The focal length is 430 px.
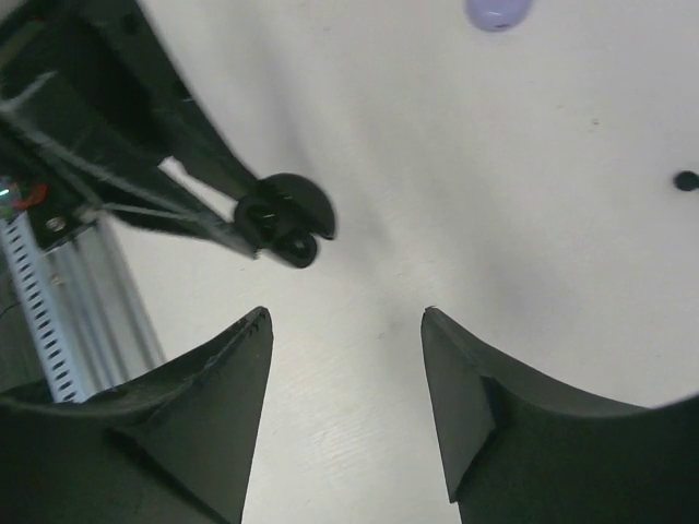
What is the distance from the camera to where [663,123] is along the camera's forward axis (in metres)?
0.305

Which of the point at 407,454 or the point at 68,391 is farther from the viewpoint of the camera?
the point at 68,391

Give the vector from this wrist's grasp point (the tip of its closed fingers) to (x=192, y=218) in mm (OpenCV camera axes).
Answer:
(-76, -40, 57)

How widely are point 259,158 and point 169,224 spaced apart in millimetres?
171

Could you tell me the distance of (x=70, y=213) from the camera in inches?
16.69

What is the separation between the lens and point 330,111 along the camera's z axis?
0.368 metres

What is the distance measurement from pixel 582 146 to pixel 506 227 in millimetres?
82

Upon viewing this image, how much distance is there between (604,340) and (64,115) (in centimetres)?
34.2

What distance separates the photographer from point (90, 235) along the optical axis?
42.3 cm

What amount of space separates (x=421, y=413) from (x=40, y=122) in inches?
11.63

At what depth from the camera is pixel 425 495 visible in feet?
1.064

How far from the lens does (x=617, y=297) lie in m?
0.303

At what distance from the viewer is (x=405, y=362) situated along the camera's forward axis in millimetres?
336

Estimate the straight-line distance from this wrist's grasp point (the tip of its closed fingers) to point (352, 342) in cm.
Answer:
20.3

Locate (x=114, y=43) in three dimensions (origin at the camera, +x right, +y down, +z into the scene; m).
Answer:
(-0.091, -0.085, 0.161)

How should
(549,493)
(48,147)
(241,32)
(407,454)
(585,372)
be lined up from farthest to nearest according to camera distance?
(241,32) → (407,454) → (585,372) → (48,147) → (549,493)

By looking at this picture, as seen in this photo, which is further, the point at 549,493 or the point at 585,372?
the point at 585,372

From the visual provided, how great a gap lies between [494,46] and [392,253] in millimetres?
186

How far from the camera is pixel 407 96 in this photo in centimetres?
35.2

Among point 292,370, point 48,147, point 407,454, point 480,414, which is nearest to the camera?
point 480,414

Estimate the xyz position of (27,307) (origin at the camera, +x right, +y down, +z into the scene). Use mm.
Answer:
(-335, 44, 435)

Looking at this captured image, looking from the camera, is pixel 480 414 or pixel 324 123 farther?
pixel 324 123

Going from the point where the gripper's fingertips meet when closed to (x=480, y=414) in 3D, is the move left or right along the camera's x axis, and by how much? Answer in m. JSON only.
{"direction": "right", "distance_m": 0.027}

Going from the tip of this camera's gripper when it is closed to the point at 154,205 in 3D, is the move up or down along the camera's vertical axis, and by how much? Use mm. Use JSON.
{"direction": "up", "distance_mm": 47}

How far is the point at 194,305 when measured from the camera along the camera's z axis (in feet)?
1.265

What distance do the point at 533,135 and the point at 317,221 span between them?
210mm

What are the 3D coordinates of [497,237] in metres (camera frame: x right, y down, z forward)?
(0.113, -0.021, 0.327)
